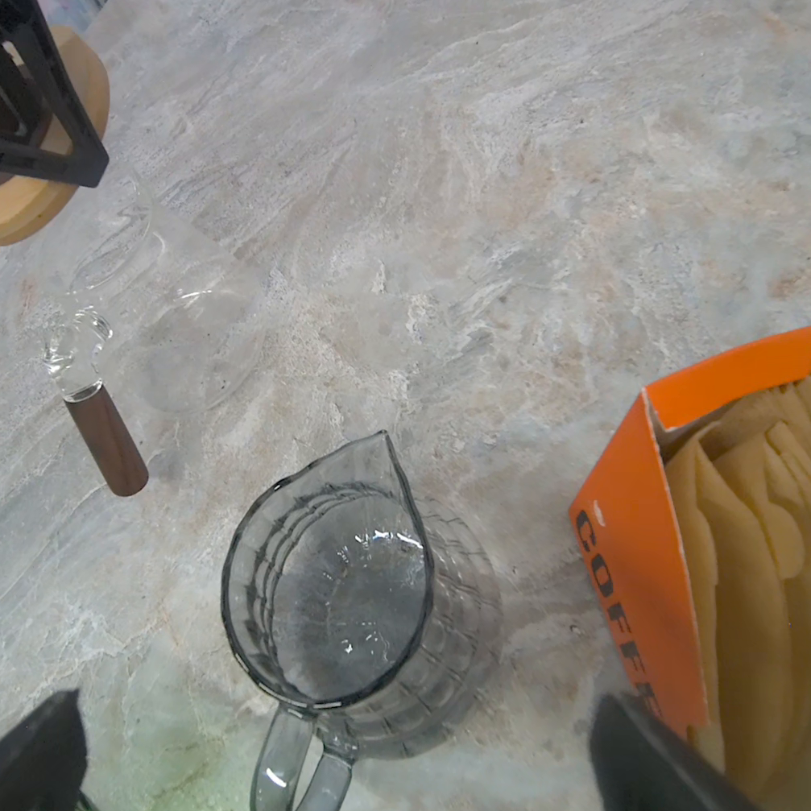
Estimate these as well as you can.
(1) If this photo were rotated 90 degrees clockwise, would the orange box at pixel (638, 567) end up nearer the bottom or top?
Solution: bottom
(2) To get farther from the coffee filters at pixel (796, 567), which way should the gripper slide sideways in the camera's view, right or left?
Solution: left
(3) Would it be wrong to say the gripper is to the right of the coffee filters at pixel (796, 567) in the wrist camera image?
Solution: yes
